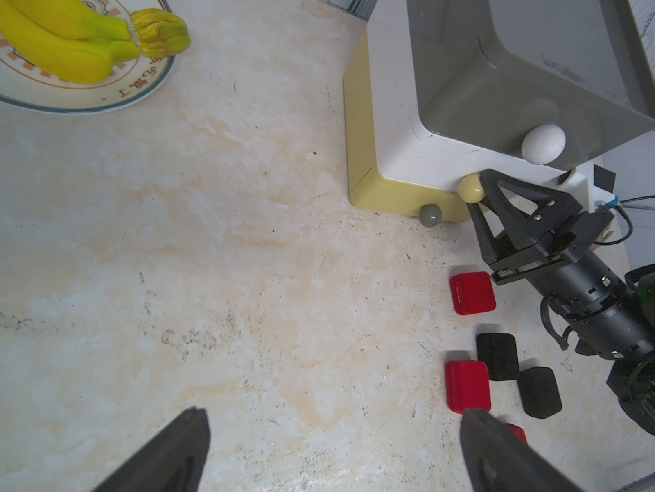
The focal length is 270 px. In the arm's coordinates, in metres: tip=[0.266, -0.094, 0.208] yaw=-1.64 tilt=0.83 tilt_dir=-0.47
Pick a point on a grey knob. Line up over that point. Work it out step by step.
Grey knob: pixel (430, 215)
Going straight down, the gripper lands at: (249, 370)
Offset right in the image ≈ 0.204 m
Offset up in the image ≈ 0.168 m
Image right, in the arm's axes = (cos(yaw), sin(yaw)) = (cos(-1.64), sin(-1.64)) = (-0.069, -0.998)
Image up, in the arm's axes = (-sin(yaw), cos(yaw)) = (0.998, -0.069)
Move = offset right × image right + offset up × image up = 0.204 × (-0.069, -0.998) + 0.168 × (0.998, -0.069) = (0.154, -0.215) m
Target = tip + move = (0.266, -0.094) + (0.154, -0.215) = (0.420, -0.309) m
Length of the move = √(0.154² + (-0.215)²) = 0.264 m
Already lined up (within 0.02 m)? 0.264 ≥ 0.02, so no
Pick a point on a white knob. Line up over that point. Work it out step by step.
White knob: pixel (543, 143)
Going straight down, the gripper lands at: (249, 370)
Offset right in the image ≈ 0.193 m
Offset up in the image ≈ 0.166 m
Image right, in the arm's axes = (cos(yaw), sin(yaw)) = (cos(-1.64), sin(-1.64)) = (-0.069, -0.998)
Image up, in the arm's axes = (-sin(yaw), cos(yaw)) = (0.998, -0.069)
Move = offset right × image right + offset up × image up = 0.193 × (-0.069, -0.998) + 0.166 × (0.998, -0.069) = (0.152, -0.204) m
Target = tip + move = (0.266, -0.094) + (0.152, -0.204) = (0.418, -0.298) m
Length of the move = √(0.152² + (-0.204)²) = 0.254 m
Already lined up (within 0.02 m)? 0.254 ≥ 0.02, so no
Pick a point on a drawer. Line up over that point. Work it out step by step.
Drawer: pixel (518, 63)
Going straight down, the gripper lands at: (249, 370)
Offset right in the image ≈ 0.124 m
Offset up in the image ≈ 0.181 m
Image right, in the arm's axes = (cos(yaw), sin(yaw)) = (cos(-1.64), sin(-1.64)) = (-0.069, -0.998)
Image up, in the arm's axes = (-sin(yaw), cos(yaw)) = (0.998, -0.069)
Move = offset right × image right + offset up × image up = 0.124 × (-0.069, -0.998) + 0.181 × (0.998, -0.069) = (0.172, -0.136) m
Target = tip + move = (0.266, -0.094) + (0.172, -0.136) = (0.438, -0.230) m
Length of the move = √(0.172² + (-0.136)²) = 0.219 m
Already lined up (within 0.02 m)? 0.219 ≥ 0.02, so no
